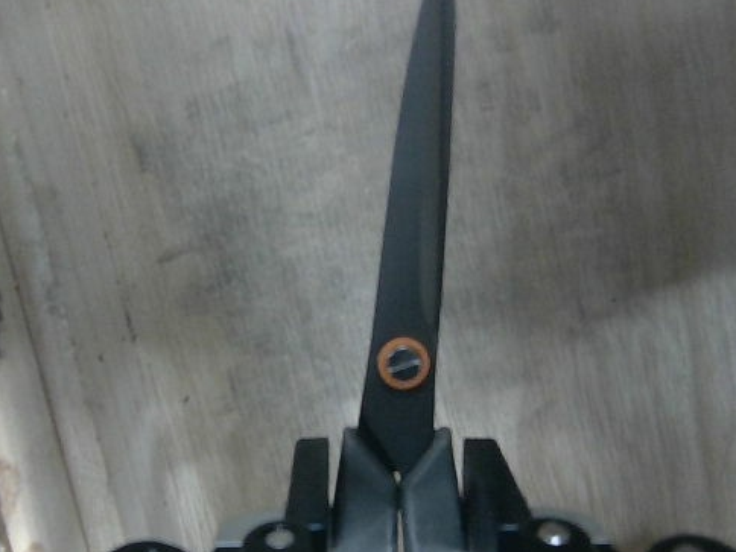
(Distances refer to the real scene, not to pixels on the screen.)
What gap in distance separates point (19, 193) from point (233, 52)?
74 mm

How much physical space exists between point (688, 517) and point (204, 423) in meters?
0.147

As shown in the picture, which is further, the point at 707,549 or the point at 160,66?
the point at 160,66

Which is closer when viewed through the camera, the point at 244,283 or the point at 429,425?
the point at 429,425

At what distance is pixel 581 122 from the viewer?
0.681 ft

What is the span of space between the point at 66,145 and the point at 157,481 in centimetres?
10.0

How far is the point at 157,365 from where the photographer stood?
8.19 inches

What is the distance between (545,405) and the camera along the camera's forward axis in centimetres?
20.9

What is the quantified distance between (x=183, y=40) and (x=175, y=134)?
0.027 meters

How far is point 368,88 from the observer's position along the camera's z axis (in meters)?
0.208

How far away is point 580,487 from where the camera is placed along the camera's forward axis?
210mm

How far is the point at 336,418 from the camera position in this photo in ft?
0.687

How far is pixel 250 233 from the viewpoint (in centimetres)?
20.7

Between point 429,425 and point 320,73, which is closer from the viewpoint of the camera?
point 429,425

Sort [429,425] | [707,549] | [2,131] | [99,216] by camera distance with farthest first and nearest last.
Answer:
[99,216]
[2,131]
[429,425]
[707,549]

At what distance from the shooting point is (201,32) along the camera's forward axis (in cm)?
20.5

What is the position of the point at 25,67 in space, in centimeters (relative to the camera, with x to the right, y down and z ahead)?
(-8.9, -5.4, 18.2)

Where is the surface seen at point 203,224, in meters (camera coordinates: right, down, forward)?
(-0.049, -0.015, 0.207)

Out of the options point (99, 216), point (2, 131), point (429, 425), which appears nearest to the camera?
point (429, 425)

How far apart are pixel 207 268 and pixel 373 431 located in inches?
3.66

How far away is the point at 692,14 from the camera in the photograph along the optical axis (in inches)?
8.08

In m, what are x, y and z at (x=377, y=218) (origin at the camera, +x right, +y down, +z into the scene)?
(0.003, -0.017, 0.208)

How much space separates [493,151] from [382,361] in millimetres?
96
